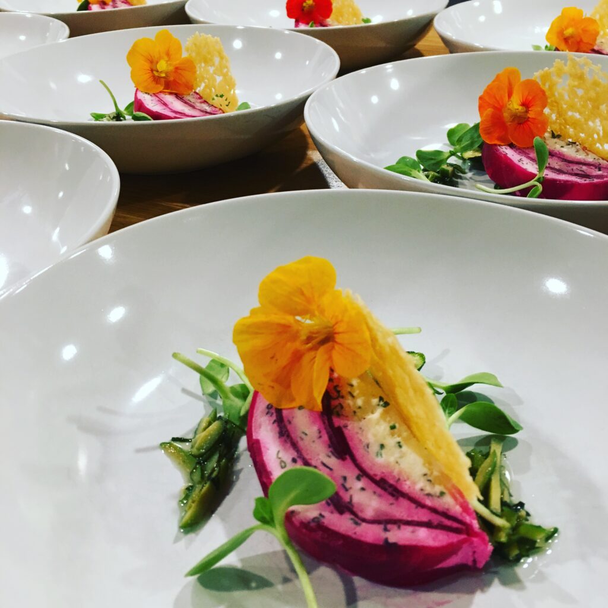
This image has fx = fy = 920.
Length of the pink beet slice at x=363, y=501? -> Approx. 3.1 inches.
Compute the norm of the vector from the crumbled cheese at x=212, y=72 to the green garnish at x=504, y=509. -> Approx. 14.3 inches.
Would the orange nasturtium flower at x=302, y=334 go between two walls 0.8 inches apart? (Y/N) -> N.
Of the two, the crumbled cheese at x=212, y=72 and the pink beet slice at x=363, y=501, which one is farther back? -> The crumbled cheese.
